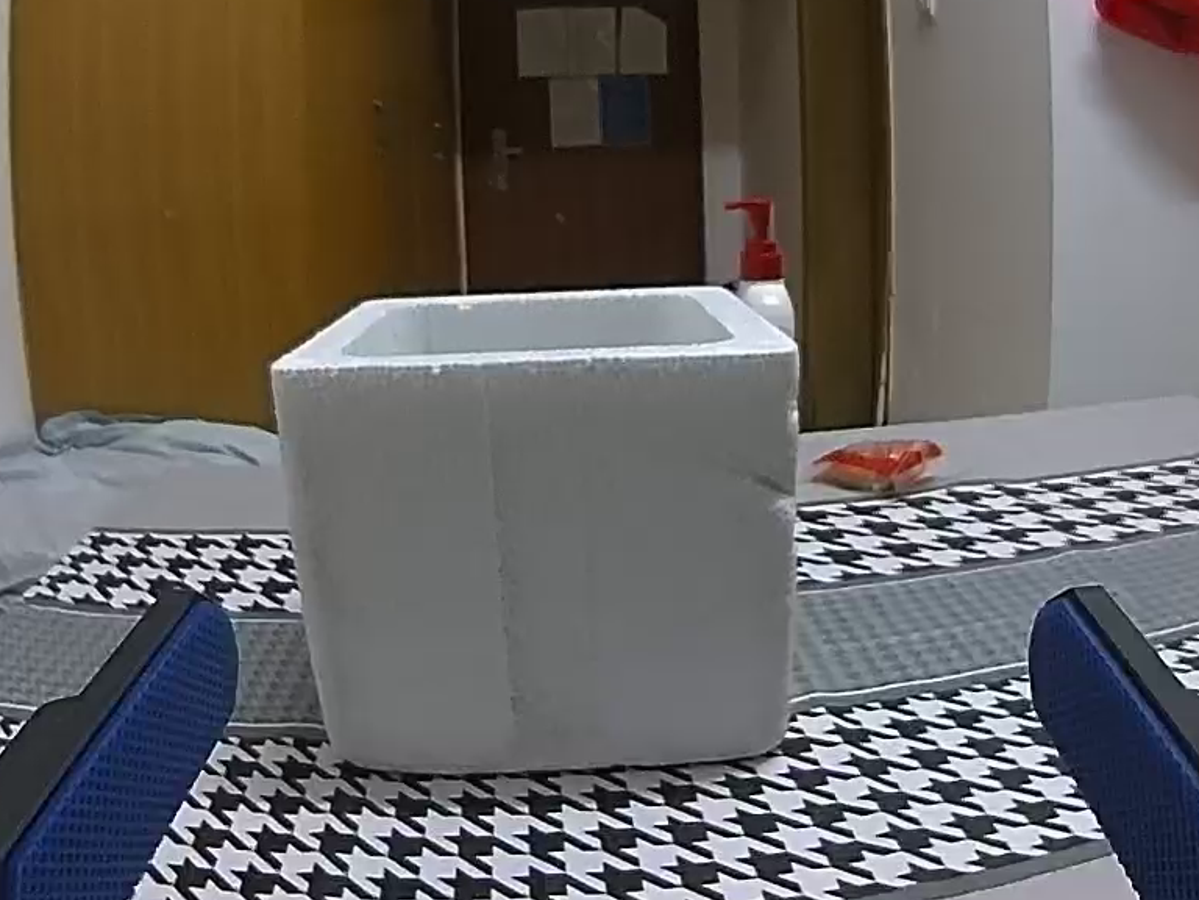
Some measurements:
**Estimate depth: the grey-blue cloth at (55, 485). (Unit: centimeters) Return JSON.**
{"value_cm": 132.3}

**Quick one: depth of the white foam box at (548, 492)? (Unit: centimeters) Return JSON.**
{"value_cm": 31.9}

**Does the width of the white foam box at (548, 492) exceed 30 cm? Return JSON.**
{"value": false}

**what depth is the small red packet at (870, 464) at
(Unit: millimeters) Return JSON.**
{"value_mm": 641}

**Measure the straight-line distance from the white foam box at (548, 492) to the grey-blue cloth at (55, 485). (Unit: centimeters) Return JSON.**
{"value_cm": 135.7}

